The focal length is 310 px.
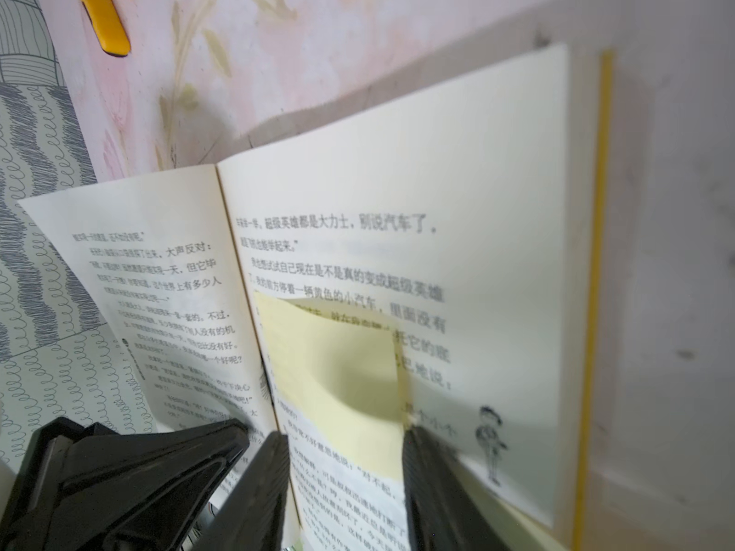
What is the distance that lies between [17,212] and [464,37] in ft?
2.063

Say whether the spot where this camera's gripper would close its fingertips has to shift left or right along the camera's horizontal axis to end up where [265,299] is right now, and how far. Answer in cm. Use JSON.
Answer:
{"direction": "left", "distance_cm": 3.7}

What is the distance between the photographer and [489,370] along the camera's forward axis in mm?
73

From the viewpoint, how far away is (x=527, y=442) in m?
0.073

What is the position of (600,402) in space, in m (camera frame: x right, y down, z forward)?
(0.050, 0.025, 0.071)

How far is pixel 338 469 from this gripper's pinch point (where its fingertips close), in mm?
48

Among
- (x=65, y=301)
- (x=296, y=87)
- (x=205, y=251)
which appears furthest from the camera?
(x=65, y=301)

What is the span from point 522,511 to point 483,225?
0.214 feet

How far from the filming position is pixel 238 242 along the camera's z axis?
134 millimetres

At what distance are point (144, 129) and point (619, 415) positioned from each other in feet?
0.985

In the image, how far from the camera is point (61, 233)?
144 mm

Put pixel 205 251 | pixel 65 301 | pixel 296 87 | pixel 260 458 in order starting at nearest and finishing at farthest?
1. pixel 260 458
2. pixel 296 87
3. pixel 205 251
4. pixel 65 301

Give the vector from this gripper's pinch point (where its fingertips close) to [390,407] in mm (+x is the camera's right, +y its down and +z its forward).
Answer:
(14, -10, 4)

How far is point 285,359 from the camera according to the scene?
0.134 meters

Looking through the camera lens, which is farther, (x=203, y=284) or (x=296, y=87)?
(x=203, y=284)

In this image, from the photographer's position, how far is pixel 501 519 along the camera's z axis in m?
0.083

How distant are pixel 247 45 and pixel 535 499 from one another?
160mm

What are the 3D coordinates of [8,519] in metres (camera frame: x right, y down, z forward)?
(-0.145, 0.092, 0.114)

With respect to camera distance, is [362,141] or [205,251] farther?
[205,251]

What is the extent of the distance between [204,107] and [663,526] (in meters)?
0.209

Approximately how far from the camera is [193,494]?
15.3 centimetres

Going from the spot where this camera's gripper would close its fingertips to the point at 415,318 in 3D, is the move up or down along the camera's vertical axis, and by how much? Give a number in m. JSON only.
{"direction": "up", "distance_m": 0.039}

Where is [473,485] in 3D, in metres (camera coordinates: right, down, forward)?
(0.028, 0.052, 0.086)

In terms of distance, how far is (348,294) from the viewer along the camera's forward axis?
0.096m

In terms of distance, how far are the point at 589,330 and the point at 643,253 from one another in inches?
0.64

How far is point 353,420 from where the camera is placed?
0.373 feet

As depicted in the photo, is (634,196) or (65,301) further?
(65,301)
